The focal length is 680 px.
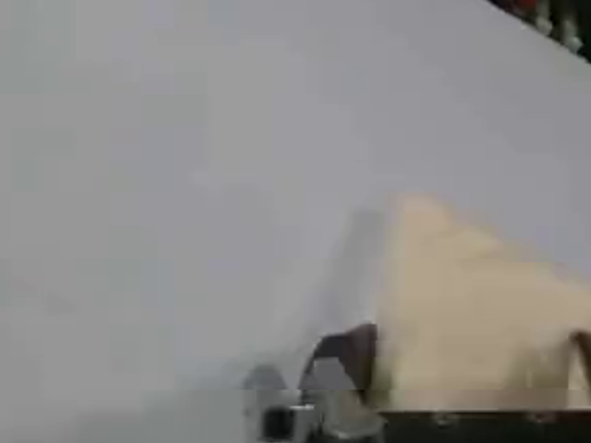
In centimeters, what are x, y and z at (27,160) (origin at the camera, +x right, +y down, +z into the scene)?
(-8.1, -1.9, 23.2)

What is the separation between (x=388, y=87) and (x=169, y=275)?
0.623 ft

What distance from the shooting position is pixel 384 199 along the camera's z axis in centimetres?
29.4

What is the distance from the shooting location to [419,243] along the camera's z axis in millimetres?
278

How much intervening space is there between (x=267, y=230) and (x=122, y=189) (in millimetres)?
50

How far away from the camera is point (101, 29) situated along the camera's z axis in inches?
11.62

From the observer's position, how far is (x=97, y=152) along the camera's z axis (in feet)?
0.807

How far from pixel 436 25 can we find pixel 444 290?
0.250m

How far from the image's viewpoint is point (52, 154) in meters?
0.238

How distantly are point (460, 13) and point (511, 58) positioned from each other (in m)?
0.053

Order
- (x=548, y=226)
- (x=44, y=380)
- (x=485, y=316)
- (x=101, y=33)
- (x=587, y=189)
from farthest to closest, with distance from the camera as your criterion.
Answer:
(x=587, y=189) → (x=548, y=226) → (x=101, y=33) → (x=485, y=316) → (x=44, y=380)

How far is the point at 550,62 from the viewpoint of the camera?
49.9 cm

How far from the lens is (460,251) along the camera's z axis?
28.5cm

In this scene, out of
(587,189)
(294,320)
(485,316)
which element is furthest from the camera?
(587,189)

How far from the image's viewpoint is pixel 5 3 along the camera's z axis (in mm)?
281

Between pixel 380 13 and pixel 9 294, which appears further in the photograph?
pixel 380 13

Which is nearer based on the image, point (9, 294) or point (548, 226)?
point (9, 294)

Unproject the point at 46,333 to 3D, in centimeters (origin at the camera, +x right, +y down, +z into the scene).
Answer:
(-6.3, 2.9, 19.5)

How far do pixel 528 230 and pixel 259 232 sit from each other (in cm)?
14.8

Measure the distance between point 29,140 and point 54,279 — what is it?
0.056 meters

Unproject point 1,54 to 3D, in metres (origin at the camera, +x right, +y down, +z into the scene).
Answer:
(-0.100, -0.059, 0.260)

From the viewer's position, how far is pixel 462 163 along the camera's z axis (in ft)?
1.130

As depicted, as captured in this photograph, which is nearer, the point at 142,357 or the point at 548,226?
the point at 142,357
